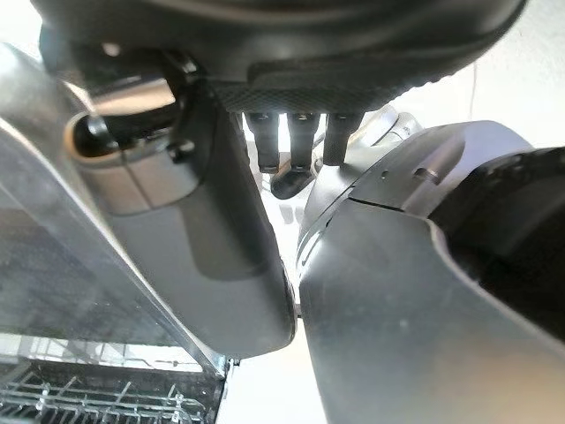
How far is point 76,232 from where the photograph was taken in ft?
0.561

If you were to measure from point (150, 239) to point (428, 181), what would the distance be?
8.6 centimetres

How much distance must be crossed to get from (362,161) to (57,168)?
0.499 feet

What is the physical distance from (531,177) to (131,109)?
0.301ft

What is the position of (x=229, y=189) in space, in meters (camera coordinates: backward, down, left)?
(-0.058, -0.007, 0.011)

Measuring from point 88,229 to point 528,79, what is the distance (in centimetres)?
95.5

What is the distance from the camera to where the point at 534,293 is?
2.12 inches

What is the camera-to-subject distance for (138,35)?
0.046 meters

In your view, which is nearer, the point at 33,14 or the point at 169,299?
the point at 169,299

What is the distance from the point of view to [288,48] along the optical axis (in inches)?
1.95

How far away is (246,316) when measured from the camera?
80 mm

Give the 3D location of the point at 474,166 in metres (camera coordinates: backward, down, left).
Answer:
(-0.088, -0.018, -0.064)

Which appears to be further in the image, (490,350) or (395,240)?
(395,240)

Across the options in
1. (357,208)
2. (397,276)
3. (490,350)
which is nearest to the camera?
(490,350)

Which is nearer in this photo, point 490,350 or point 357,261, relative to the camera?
point 490,350

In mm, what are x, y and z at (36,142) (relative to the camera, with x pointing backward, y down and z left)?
(-115, -34, 106)

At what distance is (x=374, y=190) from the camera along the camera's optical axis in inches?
4.10

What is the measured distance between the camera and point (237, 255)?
2.55 inches

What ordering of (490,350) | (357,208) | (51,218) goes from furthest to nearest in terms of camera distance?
(51,218) → (357,208) → (490,350)

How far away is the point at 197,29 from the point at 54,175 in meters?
0.127

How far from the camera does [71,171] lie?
0.130 meters

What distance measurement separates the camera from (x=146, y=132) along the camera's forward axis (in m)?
0.050
